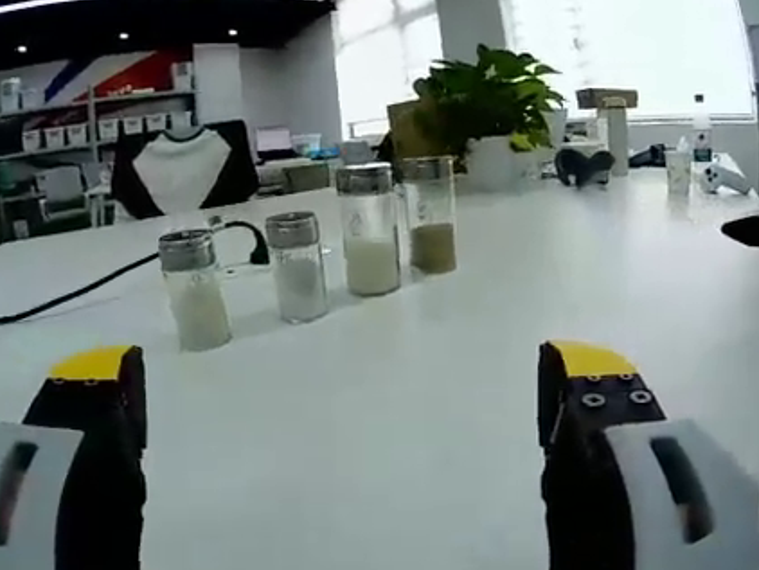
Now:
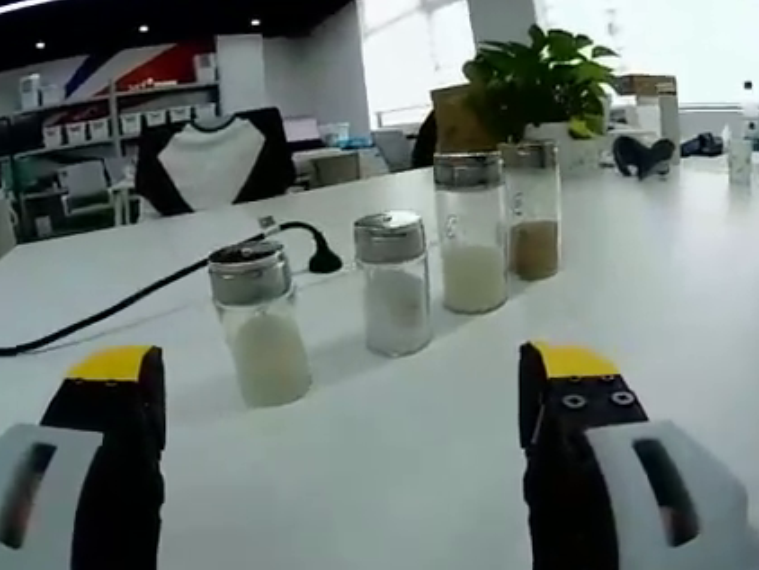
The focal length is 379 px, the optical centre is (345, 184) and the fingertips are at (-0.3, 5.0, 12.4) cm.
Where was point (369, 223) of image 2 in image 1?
[279, 218]
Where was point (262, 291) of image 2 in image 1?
[194, 262]
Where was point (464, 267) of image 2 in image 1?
[364, 259]
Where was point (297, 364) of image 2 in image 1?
[220, 322]
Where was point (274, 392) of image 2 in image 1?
[202, 341]
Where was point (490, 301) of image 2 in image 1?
[383, 286]
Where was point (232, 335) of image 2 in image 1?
[175, 301]
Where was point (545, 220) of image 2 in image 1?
[442, 223]
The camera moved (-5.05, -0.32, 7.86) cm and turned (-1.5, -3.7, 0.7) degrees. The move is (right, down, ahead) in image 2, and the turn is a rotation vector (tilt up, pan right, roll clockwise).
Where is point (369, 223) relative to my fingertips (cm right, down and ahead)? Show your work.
In image 1: (279, 218)
Lens distortion: small
Corrected for the turn = (279, 218) rotated by (1.5, 3.7, -0.7) degrees = (304, 208)
Disparity in x = 304 - 369 = -65 px
Pixels from centre = 304 - 345 = -41 px
Depth = (focal length × move right - pixels from centre × move ahead) / disparity = (379 × (-5.05) - (-41) × 7.86) / (-65) = (-1913.95 - (-322.26)) / (-65) = -1591.69 / (-65) = 24.5 cm
Right of the camera = (x - centre x) × depth / focal length = (369 - 345) × 24.5 / 379 = 1.6 cm
Down from the camera = (y - centre y) × depth / focal length = (223 - 184) × 24.5 / 379 = 2.5 cm
Offset = (right, down, depth) - fingertips = (1.6, 2.5, 24.5) - (-0.3, 5.0, 12.4) = (1.9, -2.5, 12.1) cm
Would the fingertips close on that exact spot? no
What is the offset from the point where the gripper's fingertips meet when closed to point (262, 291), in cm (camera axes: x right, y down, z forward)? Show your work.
In image 1: (194, 262)
Lens distortion: too large to triangulate
Depth ≈ 18.2 cm
Right of the camera ≈ -4.1 cm
Down from the camera ≈ 5.4 cm
Offset = (right, down, depth) - fingertips = (-4.1, 5.4, 18.2) - (-0.3, 5.0, 12.4) = (-3.8, 0.4, 5.8) cm
Would the fingertips close on that exact spot? no
